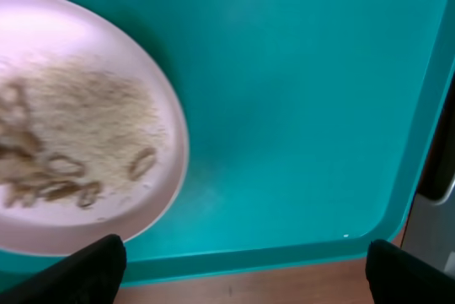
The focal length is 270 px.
The arm's lateral step to align the jaws with the tray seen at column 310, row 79 is 52 mm right.
To be in line with the white plate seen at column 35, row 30, the fingertips should slide 130 mm left.
Relative to the camera, the white plate sits at a depth of 167 mm.
For the fingertips to be even with the tray, the arm must advance 157 mm.
